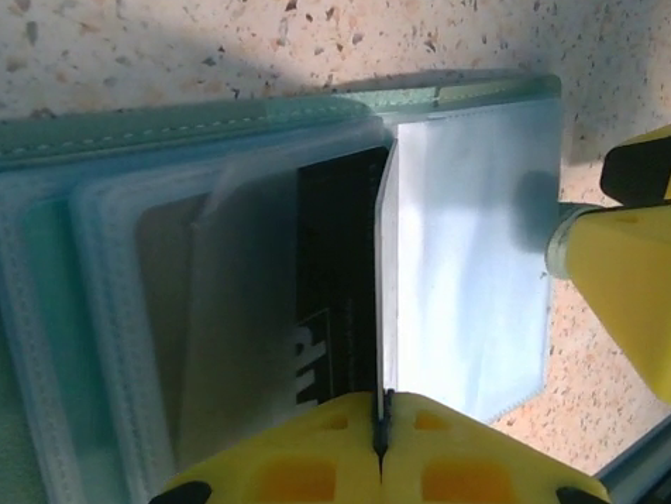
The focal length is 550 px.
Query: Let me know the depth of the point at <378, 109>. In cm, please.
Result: 12.1 cm.
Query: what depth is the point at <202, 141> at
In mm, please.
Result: 97 mm.
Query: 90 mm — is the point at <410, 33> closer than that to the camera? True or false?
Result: False.
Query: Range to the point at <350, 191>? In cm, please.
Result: 11.2 cm.
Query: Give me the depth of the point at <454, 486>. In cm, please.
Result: 7.0 cm.
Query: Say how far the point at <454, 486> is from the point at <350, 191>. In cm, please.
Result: 6.0 cm.
